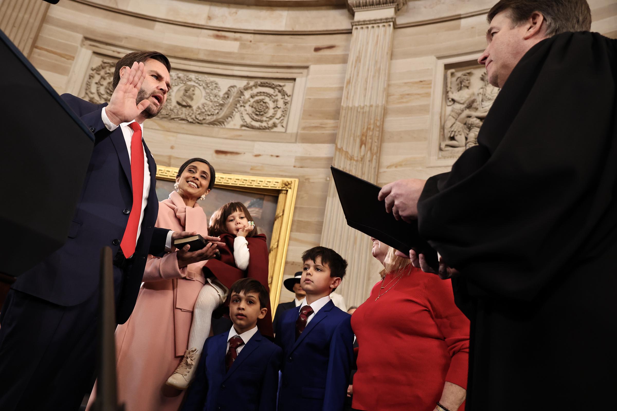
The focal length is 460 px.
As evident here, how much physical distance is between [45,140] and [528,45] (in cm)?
149

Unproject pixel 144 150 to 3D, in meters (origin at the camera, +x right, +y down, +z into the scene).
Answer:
(-0.88, -0.30, 2.48)

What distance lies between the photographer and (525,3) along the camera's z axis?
1566mm

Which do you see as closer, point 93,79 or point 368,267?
point 368,267

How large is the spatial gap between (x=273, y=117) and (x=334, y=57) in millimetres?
1428

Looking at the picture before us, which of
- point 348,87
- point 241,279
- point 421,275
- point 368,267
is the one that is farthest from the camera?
point 348,87

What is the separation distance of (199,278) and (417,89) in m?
4.95

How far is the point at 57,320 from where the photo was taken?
5.77ft

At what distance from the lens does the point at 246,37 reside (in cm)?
799

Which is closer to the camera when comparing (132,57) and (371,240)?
(132,57)

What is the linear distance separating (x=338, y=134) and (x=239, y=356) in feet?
14.7

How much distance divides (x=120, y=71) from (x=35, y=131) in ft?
4.75

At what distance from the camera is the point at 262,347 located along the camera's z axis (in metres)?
3.01

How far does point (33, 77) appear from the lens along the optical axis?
1.09 meters

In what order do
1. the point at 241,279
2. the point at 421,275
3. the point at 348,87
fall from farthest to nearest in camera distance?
the point at 348,87 → the point at 241,279 → the point at 421,275

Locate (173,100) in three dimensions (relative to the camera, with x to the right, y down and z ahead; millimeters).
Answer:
(-2230, -1737, 7613)

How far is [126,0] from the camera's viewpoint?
802 cm

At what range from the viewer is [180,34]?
798 centimetres

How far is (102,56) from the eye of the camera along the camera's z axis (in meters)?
7.74

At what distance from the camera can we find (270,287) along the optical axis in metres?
6.18

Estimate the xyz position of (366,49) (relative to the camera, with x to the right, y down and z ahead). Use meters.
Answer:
(0.92, -2.45, 7.24)

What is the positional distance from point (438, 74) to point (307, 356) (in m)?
5.34
